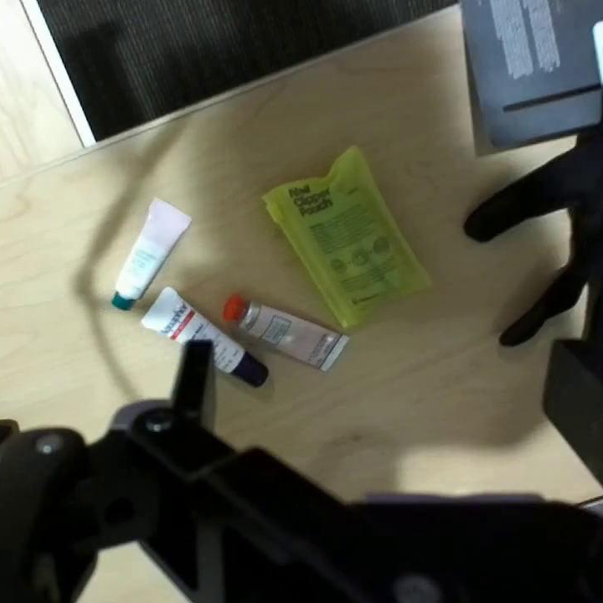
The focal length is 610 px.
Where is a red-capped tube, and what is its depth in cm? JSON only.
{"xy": [287, 332], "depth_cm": 37.7}
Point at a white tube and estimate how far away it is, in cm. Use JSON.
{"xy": [153, 251], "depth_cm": 36.0}
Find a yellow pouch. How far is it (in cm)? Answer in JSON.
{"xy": [350, 239], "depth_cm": 35.8}
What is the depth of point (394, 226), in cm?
35.9
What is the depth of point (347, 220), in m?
0.354
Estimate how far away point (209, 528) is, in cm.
9.4
